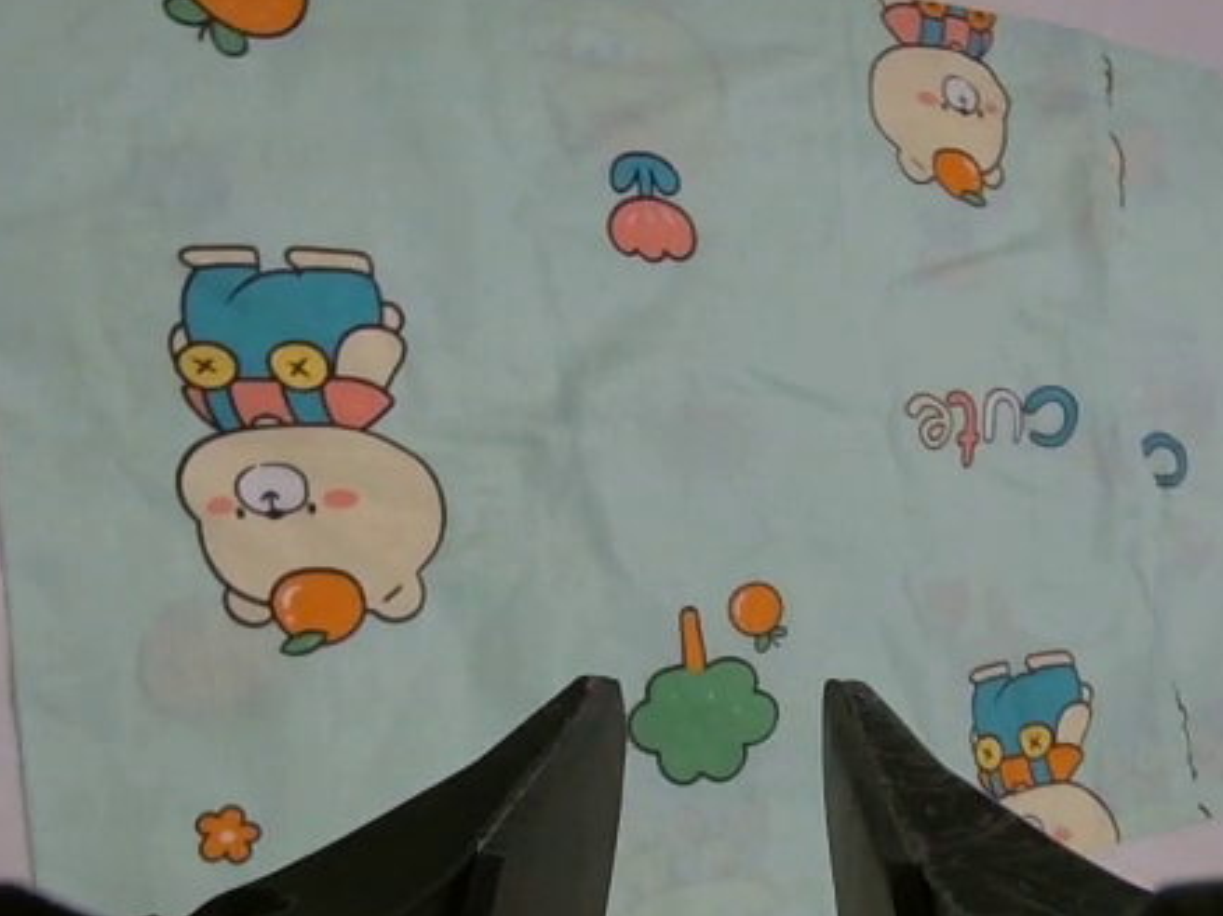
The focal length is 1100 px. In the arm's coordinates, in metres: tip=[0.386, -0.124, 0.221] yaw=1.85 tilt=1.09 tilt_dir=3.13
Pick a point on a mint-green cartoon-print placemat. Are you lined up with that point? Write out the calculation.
Mint-green cartoon-print placemat: pixel (492, 311)
Going straight down, the gripper lands at: (410, 711)
Offset right in the image ≈ 0.020 m
Offset up in the image ≈ 0.127 m
Image right, in the arm's axes = (cos(yaw), sin(yaw)) = (cos(1.85), sin(1.85)) = (-0.276, 0.961)
Image up, in the arm's axes = (-sin(yaw), cos(yaw)) = (-0.961, -0.276)
Move = offset right * image right + offset up * image up = 0.020 * (-0.276, 0.961) + 0.127 * (-0.961, -0.276) = (-0.128, -0.016) m
Target = tip + move = (0.386, -0.124) + (-0.128, -0.016) = (0.258, -0.140) m
Length of the move = sqrt((-0.128)^2 + (-0.016)^2) = 0.129 m
Lined up (within 0.02 m)? 0.129 >= 0.02, so no
